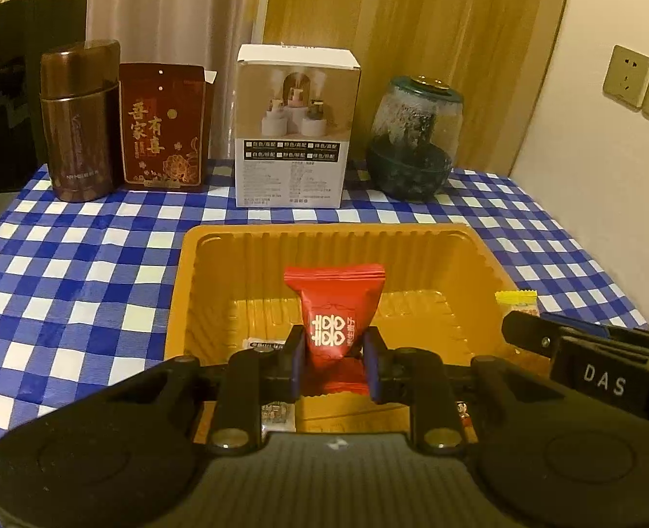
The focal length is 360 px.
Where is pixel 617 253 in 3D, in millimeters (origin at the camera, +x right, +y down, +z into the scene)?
(453, -10, 427)

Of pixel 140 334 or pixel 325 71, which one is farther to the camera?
pixel 325 71

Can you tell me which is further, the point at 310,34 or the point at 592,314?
the point at 310,34

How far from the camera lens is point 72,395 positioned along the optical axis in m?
0.21

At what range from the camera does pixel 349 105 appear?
0.37 m

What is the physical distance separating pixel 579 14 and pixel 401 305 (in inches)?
23.90

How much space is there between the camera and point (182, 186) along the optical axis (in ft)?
1.43

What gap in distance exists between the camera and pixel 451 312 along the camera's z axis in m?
0.34

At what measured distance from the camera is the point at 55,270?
0.30m

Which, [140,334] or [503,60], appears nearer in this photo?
[140,334]

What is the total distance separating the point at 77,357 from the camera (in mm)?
238

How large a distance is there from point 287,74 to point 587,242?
0.53 m

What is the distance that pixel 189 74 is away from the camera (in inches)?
13.54

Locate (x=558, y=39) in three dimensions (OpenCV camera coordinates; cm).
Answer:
(43.2, -41.1, 47.1)

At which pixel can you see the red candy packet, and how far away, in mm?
(333, 323), 151 mm

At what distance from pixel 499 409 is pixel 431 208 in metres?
0.46

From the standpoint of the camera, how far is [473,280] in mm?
323

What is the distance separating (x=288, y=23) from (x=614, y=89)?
1.675 ft
